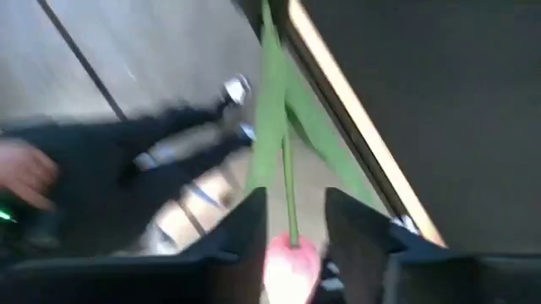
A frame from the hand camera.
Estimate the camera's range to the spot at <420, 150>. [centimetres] 29.5cm.
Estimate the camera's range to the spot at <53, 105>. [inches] 79.0in.
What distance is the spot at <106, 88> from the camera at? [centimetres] 173.0cm.
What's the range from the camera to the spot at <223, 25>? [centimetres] 122.6cm.
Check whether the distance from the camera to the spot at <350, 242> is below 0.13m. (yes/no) Yes.
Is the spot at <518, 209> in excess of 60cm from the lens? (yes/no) No.
